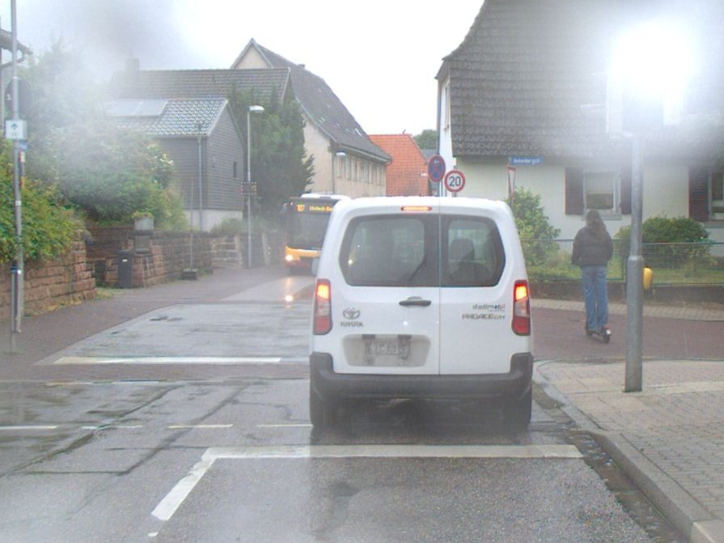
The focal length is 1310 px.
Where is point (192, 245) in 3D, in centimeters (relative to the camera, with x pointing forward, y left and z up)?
(4264, 542, 81)

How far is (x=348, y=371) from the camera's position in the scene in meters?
9.98

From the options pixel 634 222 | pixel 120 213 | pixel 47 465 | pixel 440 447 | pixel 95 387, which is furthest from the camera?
pixel 120 213

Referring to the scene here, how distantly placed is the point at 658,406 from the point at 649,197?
2559cm

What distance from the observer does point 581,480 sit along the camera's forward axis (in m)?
8.09

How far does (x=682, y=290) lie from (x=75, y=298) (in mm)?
11994

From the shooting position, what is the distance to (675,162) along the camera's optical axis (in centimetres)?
3612

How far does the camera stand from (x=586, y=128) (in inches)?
498

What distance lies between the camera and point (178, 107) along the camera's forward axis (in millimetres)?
56562

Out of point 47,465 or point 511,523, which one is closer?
point 47,465

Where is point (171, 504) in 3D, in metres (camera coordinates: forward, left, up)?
(7.57, 1.07, -1.26)

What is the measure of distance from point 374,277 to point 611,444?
84.7 inches

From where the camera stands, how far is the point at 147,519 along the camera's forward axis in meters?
7.13

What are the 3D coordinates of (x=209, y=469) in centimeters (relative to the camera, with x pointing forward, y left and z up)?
(867, 99, -123)

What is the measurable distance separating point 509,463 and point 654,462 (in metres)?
1.25

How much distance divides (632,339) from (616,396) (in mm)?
7365

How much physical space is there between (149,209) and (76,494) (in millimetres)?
31949

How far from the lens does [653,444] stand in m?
8.89

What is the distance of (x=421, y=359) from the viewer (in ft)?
32.8

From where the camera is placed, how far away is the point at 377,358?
1004 centimetres

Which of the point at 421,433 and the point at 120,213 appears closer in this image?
the point at 421,433

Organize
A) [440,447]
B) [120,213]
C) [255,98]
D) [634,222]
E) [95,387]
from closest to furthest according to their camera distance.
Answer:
1. [440,447]
2. [95,387]
3. [634,222]
4. [120,213]
5. [255,98]

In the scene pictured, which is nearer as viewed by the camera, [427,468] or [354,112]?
[427,468]
